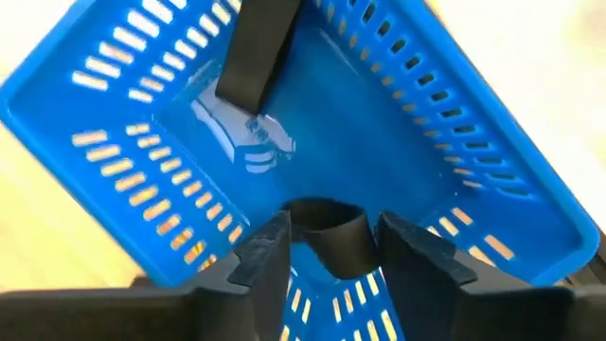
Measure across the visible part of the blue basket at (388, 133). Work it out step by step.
Real size ≈ 14.7 cm
Opposite edges: (24, 143), (531, 143)
Size in pixels = 531 - 24 = 507 px
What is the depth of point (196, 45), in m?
0.13
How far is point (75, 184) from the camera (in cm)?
9.4
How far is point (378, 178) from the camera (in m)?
0.14
